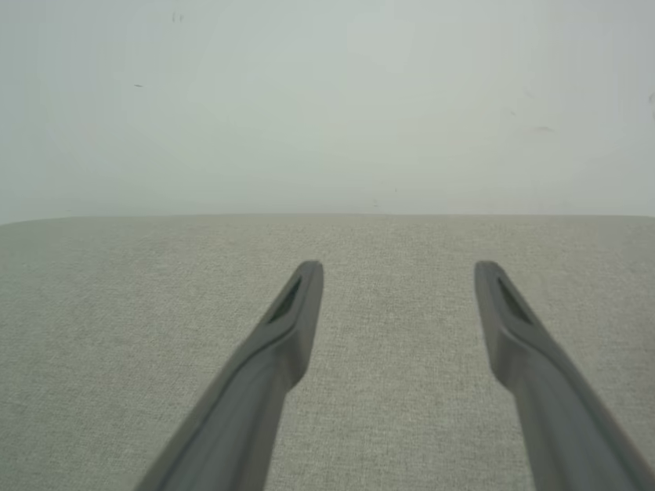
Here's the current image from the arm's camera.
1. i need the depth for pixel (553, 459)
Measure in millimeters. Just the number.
55
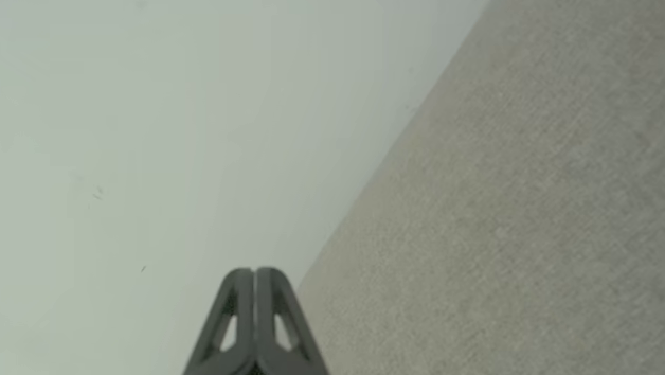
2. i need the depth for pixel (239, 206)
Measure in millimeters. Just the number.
686
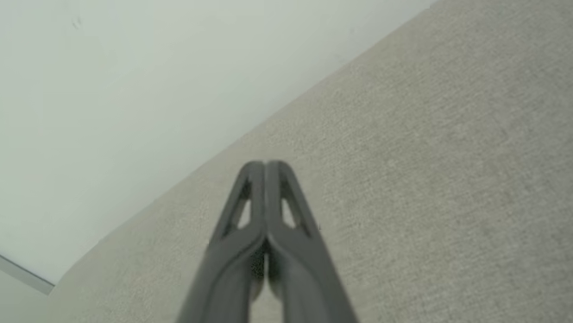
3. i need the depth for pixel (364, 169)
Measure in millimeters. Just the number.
311
